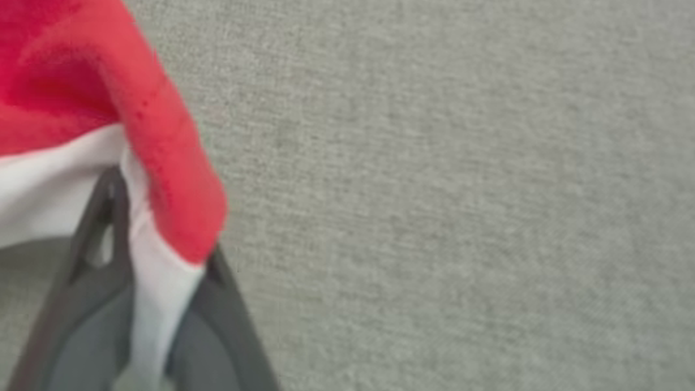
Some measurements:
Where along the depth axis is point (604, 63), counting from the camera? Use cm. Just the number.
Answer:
20.4
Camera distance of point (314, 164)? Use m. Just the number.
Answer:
0.150
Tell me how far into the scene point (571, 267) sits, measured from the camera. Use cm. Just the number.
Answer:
15.7
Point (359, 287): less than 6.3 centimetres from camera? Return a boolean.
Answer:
false
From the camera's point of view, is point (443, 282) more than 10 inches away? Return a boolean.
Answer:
false
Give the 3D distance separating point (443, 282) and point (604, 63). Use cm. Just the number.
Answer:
9.6
